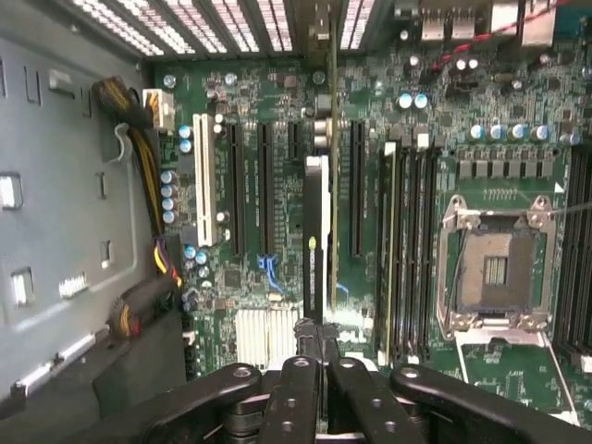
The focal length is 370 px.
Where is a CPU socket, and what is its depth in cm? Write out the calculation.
Position in the image: (496, 252)
Edge pixels: (496, 210), (496, 328)
Apparent size = 328 - 210 = 118 px
Physical size ≈ 8.2 cm
Distance from the camera = focal length * physical size / apparent size = 370 * 8.2 / 118 = 25.7 cm
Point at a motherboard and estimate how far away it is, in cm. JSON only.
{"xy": [463, 164], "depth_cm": 23.5}
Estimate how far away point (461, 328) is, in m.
0.249
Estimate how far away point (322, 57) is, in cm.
22.5
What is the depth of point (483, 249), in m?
0.246
